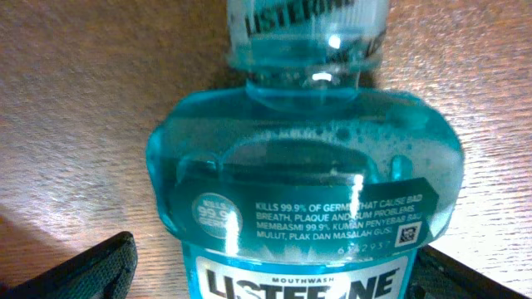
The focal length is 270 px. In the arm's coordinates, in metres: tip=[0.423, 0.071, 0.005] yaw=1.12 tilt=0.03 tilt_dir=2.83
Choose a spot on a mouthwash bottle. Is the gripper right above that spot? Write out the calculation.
Mouthwash bottle: pixel (305, 163)
Where the gripper would land: (263, 224)
Offset right in the image ≈ 0.008 m
Offset up in the image ≈ 0.045 m
Image right, in the arm's axes = (cos(yaw), sin(yaw)) = (cos(1.12), sin(1.12)) = (0.436, 0.900)
Image up, in the arm's axes = (-sin(yaw), cos(yaw)) = (-0.900, 0.436)
Move = offset right · image right + offset up · image up = 0.008 · (0.436, 0.900) + 0.045 · (-0.900, 0.436) = (-0.037, 0.027) m
New position = tip + move = (0.423, 0.071) + (-0.037, 0.027) = (0.386, 0.098) m
Distance to move = √((-0.037)² + 0.027²) = 0.046 m
Lined up (within 0.02 m)? 0.046 ≥ 0.02, so no
